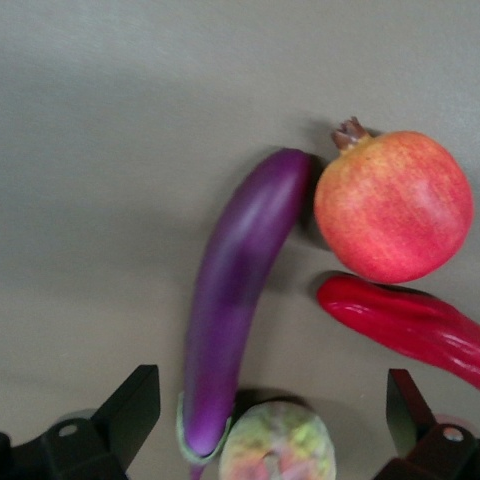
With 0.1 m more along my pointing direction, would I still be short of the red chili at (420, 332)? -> No
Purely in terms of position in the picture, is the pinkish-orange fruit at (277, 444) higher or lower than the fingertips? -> Lower
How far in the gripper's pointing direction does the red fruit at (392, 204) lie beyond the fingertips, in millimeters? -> 15 mm
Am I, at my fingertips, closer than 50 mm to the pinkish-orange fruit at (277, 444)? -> No
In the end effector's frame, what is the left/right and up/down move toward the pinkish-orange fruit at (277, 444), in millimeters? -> 2 mm left, 66 mm down
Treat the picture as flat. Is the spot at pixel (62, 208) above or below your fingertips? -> Above
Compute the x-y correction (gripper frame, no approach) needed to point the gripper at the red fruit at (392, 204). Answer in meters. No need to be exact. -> 0.05 m right, 0.08 m up
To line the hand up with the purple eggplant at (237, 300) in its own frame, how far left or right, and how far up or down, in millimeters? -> 24 mm left, 25 mm up
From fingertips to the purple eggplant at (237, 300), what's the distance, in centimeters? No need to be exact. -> 7 cm
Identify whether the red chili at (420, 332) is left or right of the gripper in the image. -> Right
